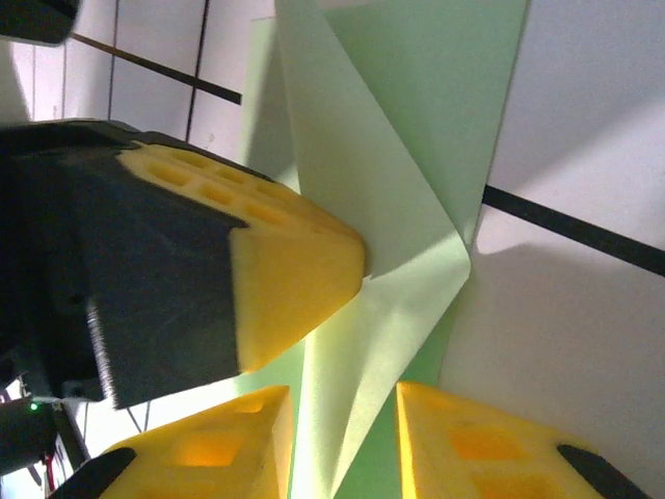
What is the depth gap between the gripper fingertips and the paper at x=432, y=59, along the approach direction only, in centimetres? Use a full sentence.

Along the gripper's pointing direction, the paper at x=432, y=59 lies ahead of the fingertips by 3.7 centimetres.

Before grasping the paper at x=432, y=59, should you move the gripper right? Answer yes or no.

Yes.

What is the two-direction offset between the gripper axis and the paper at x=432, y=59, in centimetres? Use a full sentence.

The sideways and vertical offset from the gripper's axis to the paper at x=432, y=59 is 2.1 centimetres to the right and 7.0 centimetres up.

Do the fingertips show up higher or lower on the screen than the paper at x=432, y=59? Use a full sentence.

In the photo, the fingertips appear lower than the paper at x=432, y=59.

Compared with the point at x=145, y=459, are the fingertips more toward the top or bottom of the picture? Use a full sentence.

The fingertips are nearer the top of the picture than the point at x=145, y=459.

